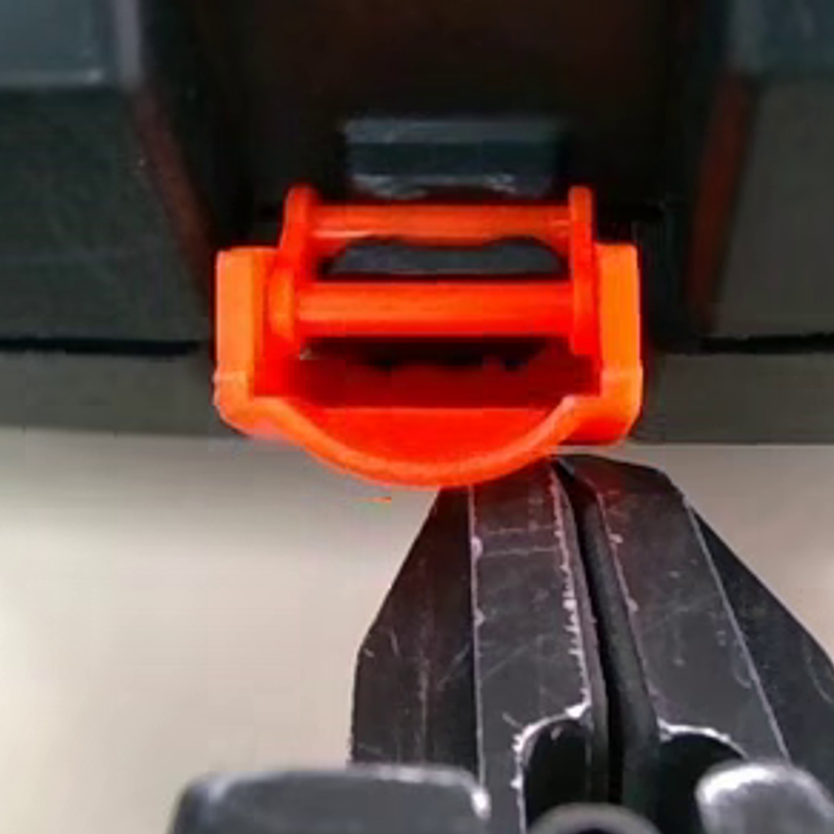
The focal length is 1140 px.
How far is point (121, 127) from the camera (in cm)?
6.6
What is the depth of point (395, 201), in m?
0.077
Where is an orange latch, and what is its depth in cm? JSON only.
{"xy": [429, 378], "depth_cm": 7.9}
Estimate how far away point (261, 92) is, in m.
0.077
